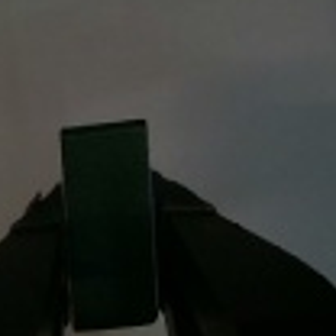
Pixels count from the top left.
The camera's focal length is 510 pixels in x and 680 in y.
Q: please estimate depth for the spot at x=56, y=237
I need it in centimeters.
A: 10.5 cm
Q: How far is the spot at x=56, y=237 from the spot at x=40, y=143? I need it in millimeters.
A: 117 mm
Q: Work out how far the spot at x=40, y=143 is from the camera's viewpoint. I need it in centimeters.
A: 21.5 cm
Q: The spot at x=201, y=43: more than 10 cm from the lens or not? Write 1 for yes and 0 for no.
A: 1
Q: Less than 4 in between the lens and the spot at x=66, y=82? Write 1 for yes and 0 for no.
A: 0
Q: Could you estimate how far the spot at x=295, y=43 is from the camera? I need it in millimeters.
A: 222 mm
